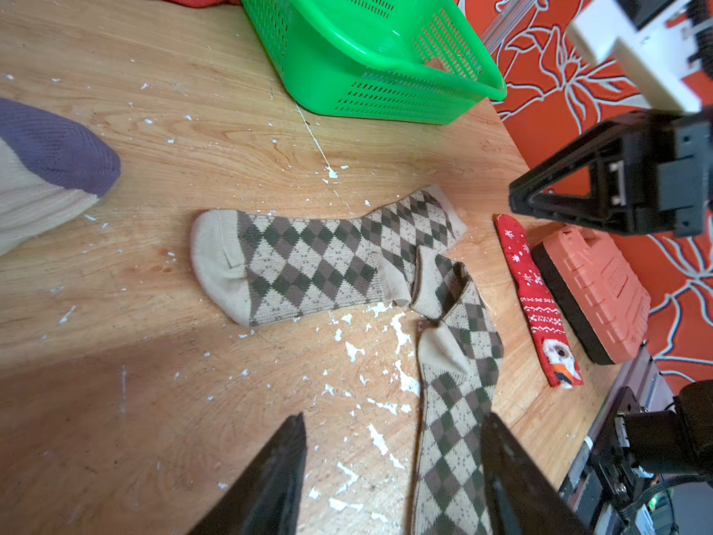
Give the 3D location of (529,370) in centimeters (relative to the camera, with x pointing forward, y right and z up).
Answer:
(32.6, 19.9, -11.0)

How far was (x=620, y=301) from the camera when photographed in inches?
16.25

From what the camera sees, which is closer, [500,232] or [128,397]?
[128,397]

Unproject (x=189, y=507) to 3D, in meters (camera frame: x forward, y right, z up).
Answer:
(0.152, -0.077, -0.105)

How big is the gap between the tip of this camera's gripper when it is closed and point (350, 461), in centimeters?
11.9

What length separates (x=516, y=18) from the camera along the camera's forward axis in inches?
25.93

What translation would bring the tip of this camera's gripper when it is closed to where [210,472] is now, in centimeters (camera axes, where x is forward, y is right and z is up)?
(6.5, -8.3, -4.7)

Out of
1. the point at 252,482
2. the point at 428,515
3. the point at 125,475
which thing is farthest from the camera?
the point at 428,515

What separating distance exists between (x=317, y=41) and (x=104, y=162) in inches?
6.70

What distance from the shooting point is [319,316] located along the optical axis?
0.744ft

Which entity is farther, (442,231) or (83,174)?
(442,231)

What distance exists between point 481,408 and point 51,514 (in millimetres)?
267

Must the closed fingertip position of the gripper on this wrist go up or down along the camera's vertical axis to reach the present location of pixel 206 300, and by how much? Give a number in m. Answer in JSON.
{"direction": "up", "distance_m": 0.030}

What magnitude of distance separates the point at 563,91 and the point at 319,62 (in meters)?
0.640

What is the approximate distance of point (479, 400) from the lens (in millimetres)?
266

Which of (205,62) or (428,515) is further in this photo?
(205,62)

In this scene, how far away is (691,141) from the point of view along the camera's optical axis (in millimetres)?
147

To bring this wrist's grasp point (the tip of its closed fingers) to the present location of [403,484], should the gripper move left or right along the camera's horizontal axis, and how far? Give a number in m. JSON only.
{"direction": "right", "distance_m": 0.022}

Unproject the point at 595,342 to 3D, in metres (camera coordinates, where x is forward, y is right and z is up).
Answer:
(0.392, 0.339, -0.099)

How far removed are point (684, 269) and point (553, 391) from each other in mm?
437

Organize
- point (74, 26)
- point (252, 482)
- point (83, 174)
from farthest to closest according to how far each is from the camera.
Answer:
point (74, 26) → point (83, 174) → point (252, 482)

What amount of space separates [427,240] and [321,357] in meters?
0.175

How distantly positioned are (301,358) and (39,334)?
0.123 meters

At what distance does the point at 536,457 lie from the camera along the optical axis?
27.4cm

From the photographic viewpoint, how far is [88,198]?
0.174m

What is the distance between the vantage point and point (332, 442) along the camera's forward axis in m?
0.194

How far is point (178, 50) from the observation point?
263 millimetres
